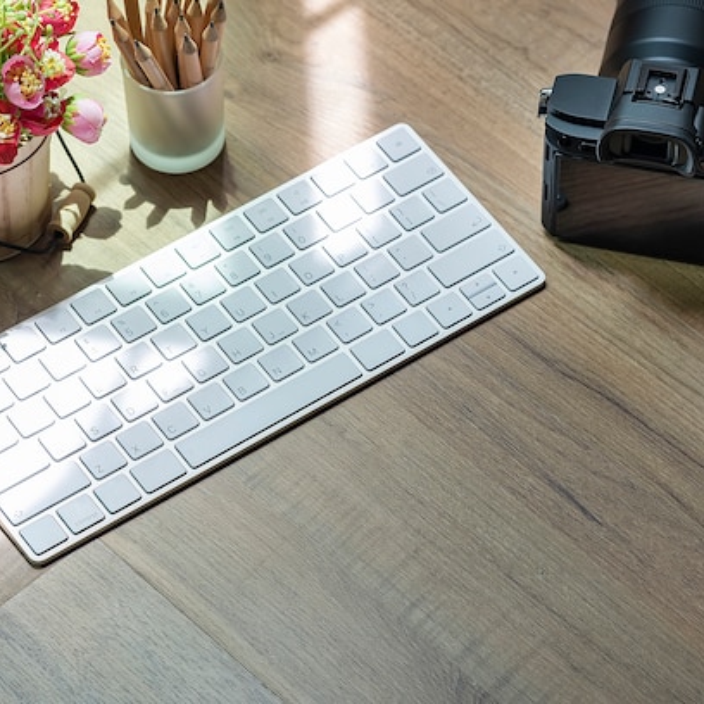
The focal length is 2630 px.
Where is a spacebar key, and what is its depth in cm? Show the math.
Position in the image: (268, 409)
Opposite edges: (183, 456), (354, 363)
Span in the image = √((354 - 183)² + (456 - 363)²) = 195 px
True span ≈ 8.6 cm
Distance = focal length × true span / span in the image = 2630 × 8.6 / 195 = 116.0 cm
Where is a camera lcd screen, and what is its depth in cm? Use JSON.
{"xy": [635, 209], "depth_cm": 119.9}
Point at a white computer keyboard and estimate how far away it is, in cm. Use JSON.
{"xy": [218, 342], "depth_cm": 118.8}
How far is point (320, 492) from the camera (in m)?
1.152
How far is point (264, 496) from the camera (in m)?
1.150
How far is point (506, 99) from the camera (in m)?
1.275
